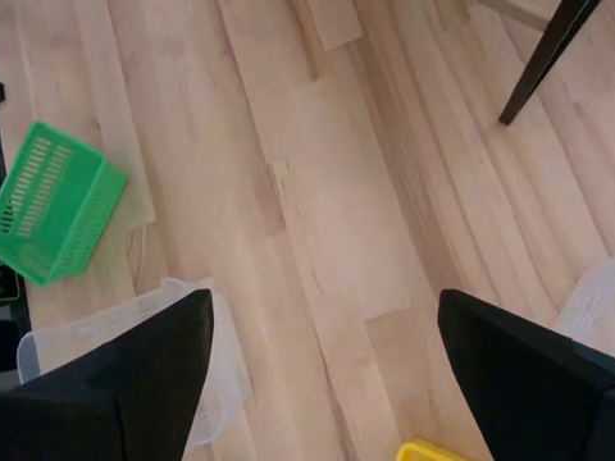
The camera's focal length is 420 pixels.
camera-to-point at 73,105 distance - 19.7in
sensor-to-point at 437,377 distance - 14.4in
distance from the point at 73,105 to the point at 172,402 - 21.1in
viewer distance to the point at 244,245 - 16.7in
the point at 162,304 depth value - 17.0in
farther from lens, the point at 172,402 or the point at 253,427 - the point at 253,427
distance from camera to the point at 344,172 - 16.1in
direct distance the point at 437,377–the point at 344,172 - 8.1in
